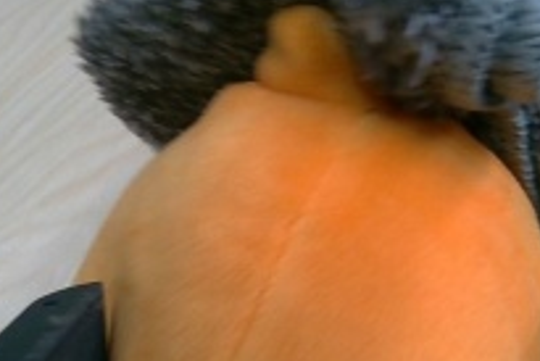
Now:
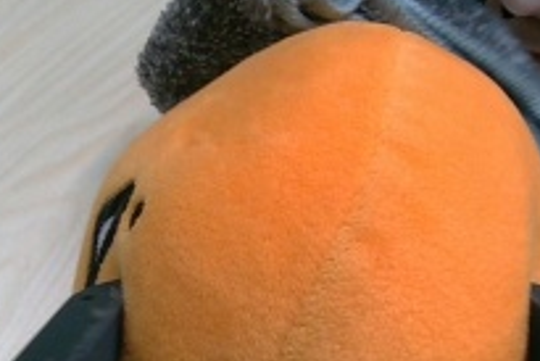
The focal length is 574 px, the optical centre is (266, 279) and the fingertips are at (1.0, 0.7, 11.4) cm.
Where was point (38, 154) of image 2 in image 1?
[63, 170]
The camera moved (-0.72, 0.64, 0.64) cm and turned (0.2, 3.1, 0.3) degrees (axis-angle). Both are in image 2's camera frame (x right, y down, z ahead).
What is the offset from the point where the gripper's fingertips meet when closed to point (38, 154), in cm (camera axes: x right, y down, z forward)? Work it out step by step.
Match in image 1: (63, 170)
Lens distortion: small
With the camera's turn undone = (63, 170) rotated by (-0.2, -3.1, -0.3) degrees = (27, 171)
Disparity in y = 171 - 154 = 17 px
Pixels from centre = 171 - 279 = -108 px
Depth = (focal length * move down - pixels from centre * move ahead) / disparity = (574 * 0.64 - (-108) * 0.64) / 17 = (367.36 - (-69.12)) / 17 = 436.48 / 17 = 25.7 cm
Right of the camera = (x - centre x) * depth / focal length = (38 - 266) * 25.7 / 574 = -10.2 cm
Down from the camera = (y - centre y) * depth / focal length = (154 - 279) * 25.7 / 574 = -5.6 cm
From the fingertips = (right, down, depth) - fingertips = (-10.2, -5.6, 25.7) - (1.0, 0.7, 11.4) = (-11.2, -6.3, 14.3) cm
Is that point where the fingertips would close? no
